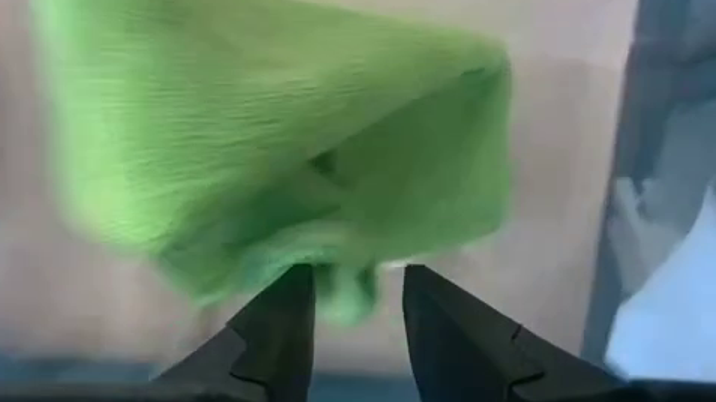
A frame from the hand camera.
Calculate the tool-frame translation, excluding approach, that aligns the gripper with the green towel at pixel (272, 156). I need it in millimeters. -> left 22 mm, up 25 mm
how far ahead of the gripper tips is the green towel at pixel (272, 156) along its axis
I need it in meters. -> 0.021 m
